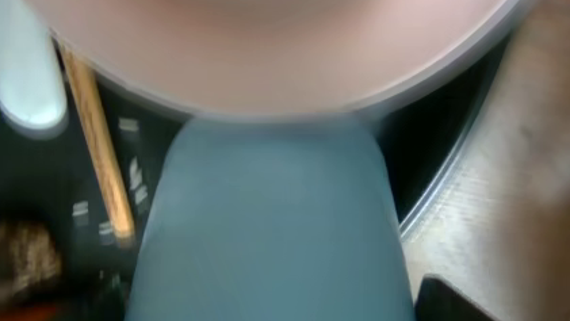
pixel [167, 310] → the rack-bound light blue cup at [260, 249] length (inches) ... 0.8
pixel [469, 267] → pixel [286, 256] length (inches) ... 5.3
pixel [39, 317] → pixel [565, 217] length (inches) ... 8.3
